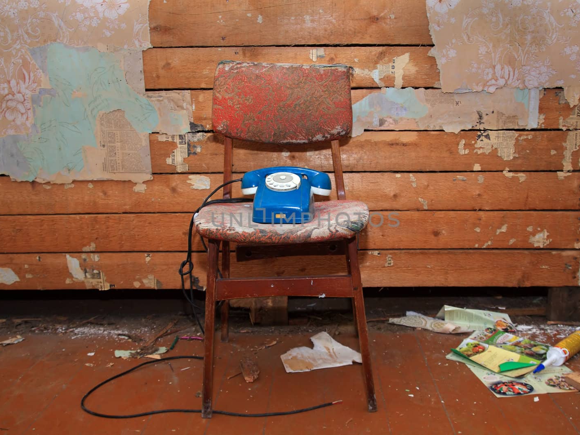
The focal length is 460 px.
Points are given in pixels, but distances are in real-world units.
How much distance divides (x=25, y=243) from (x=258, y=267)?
2.91ft

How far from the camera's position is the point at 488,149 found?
1.66 m

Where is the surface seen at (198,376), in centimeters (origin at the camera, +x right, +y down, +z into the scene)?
(-29, 50, 148)

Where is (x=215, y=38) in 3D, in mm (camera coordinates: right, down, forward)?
(-259, -628, 1634)

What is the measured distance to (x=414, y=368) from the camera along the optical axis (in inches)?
58.5

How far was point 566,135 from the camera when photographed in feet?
5.40

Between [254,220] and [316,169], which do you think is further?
[316,169]

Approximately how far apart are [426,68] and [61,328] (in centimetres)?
170

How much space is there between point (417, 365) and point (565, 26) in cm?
126

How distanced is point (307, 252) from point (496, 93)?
0.87 metres

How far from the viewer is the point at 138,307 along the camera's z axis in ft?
6.75

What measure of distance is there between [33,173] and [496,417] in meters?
1.72

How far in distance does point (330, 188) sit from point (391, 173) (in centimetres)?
44

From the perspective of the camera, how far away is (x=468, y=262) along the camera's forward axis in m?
1.75

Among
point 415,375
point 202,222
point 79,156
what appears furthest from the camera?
point 79,156

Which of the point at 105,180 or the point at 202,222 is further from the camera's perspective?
the point at 105,180

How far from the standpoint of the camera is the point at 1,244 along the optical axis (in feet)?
5.90

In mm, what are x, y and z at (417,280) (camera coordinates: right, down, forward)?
(490, 241, 1770)

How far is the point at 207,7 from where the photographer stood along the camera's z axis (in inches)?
63.8

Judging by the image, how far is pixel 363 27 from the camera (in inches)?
63.5

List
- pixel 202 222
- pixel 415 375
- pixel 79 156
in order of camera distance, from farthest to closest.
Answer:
pixel 79 156, pixel 415 375, pixel 202 222

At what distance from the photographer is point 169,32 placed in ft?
5.36

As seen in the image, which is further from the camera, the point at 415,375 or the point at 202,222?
the point at 415,375
